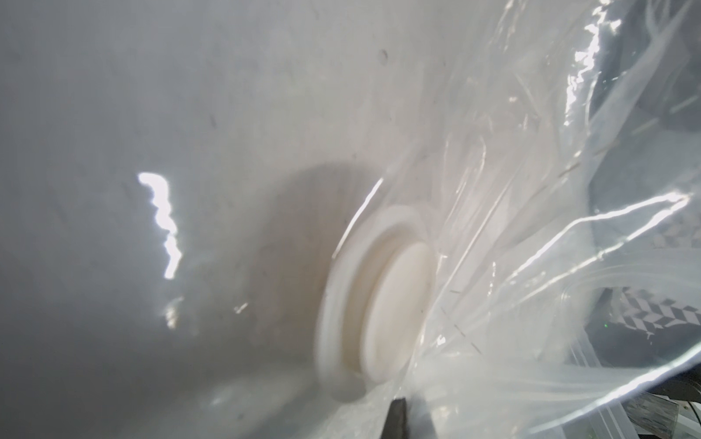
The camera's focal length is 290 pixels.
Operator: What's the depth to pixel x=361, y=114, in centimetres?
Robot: 6.9 centimetres.
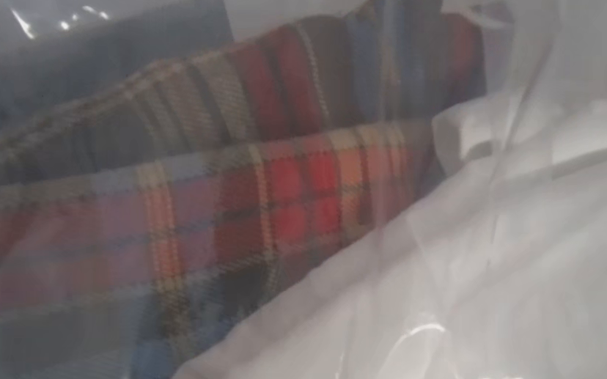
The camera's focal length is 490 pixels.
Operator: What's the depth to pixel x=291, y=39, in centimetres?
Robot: 14.5 centimetres.
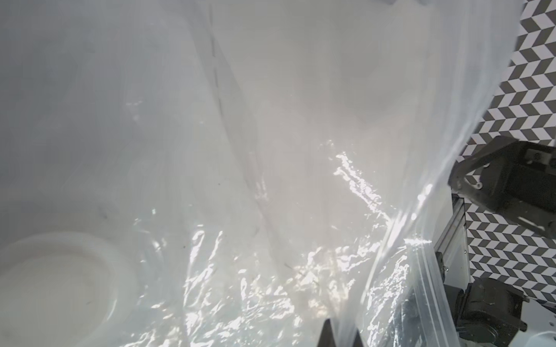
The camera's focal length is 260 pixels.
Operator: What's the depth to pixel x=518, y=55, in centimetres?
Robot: 44.2 centimetres.
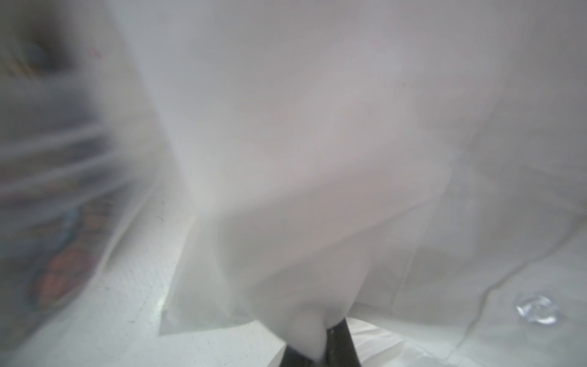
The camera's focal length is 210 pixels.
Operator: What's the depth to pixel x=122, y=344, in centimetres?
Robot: 12.8 centimetres.
